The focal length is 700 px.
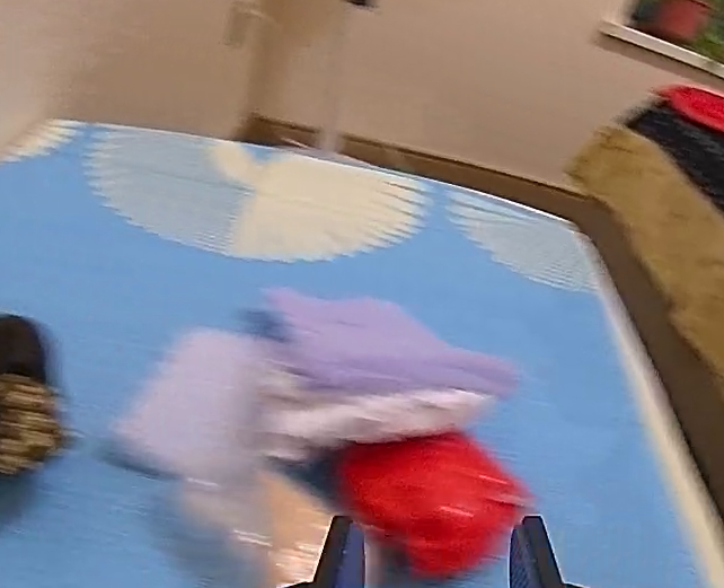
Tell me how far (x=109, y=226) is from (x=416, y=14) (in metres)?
1.19

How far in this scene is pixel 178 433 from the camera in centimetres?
26.0

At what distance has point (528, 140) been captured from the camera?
5.187ft

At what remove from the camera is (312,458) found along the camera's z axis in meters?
0.25

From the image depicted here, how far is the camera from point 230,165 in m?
0.53

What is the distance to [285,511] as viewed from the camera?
0.724 ft

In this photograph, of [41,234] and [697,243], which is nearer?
[41,234]

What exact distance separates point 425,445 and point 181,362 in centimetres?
11.5

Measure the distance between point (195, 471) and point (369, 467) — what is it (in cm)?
6.4

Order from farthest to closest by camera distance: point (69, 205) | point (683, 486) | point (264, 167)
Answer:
point (264, 167) > point (69, 205) > point (683, 486)

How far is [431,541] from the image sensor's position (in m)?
0.23

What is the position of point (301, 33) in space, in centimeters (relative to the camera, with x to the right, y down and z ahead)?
(-14.3, -58.0, 147.3)

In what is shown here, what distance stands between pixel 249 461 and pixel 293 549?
41 mm

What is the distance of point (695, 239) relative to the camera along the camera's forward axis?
2.605ft

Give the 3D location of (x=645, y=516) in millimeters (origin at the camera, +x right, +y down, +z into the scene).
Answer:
(125, 98, 279)

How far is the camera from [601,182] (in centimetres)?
113.3

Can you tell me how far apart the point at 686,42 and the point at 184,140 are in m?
1.57

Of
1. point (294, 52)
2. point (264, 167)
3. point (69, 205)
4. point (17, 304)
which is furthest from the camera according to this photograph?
point (294, 52)

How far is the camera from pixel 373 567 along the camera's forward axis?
0.788 feet

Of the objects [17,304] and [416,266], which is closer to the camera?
[17,304]

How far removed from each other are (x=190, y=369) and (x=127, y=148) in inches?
11.71

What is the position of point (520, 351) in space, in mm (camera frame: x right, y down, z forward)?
(90, 32, 388)
